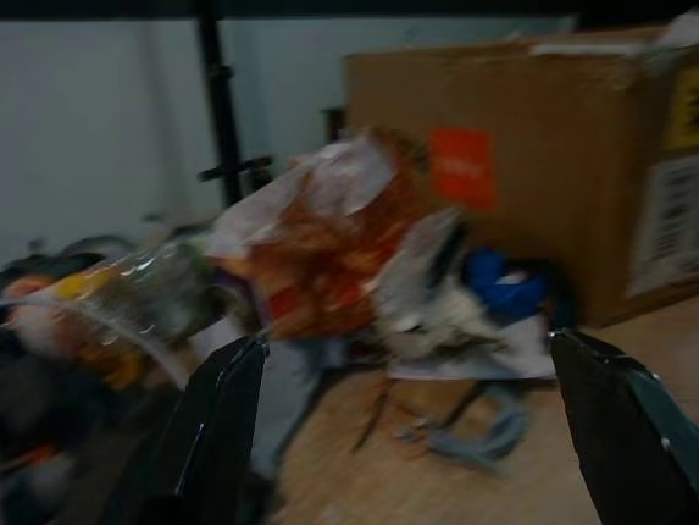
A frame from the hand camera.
Prompt: what depth is the surface at x=498, y=414 at
[A] 6.3 inches
[B] 10.3 inches
Response: B

Prompt: what depth is the surface at x=614, y=286 at
[A] 37.1 inches
[B] 13.2 inches
[C] 22.1 inches
Response: B

Prompt: what depth is the surface at x=606, y=475 at
[A] 1.9 inches
[B] 3.2 inches
Response: B

Prompt: what depth is the surface at x=512, y=81 at
[A] 6.8 inches
[B] 14.1 inches
[C] 3.3 inches
Response: B

Prompt: what depth is the surface at x=602, y=236 at
[A] 4.8 inches
[B] 20.5 inches
[C] 12.7 inches
[D] 7.8 inches
Response: C

Prompt: what depth is the surface at x=598, y=498 at
[A] 0.4 inches
[B] 3.3 inches
[C] 0.8 inches
[D] 1.6 inches
Response: B

Prompt: Let me check the distance from the surface at x=614, y=286 to the surface at x=512, y=81.
[A] 3.0 inches
[B] 6.5 inches
[C] 4.4 inches
[D] 9.5 inches
Response: B

